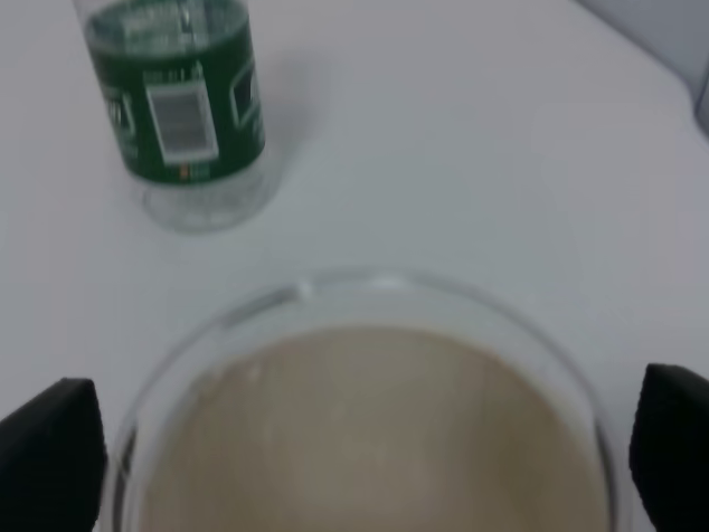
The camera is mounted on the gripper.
1. how far away is the spot at pixel (705, 367) from the camera in this shot
Roughly is fine.
~23 cm.
2. How far off is the spot at pixel (472, 134) from whoever took this picture? Roughly is fine.
~34 cm.
3. Guess how far the spot at pixel (129, 170) is from the lens. Roughly is fine.
~27 cm.
4. what is distance of the spot at pixel (591, 404) to the camera
Roughly is fine.
~22 cm.
5. Which is closer to where the photo was taken from, the spot at pixel (300, 45) or the spot at pixel (279, 313)?
The spot at pixel (279, 313).
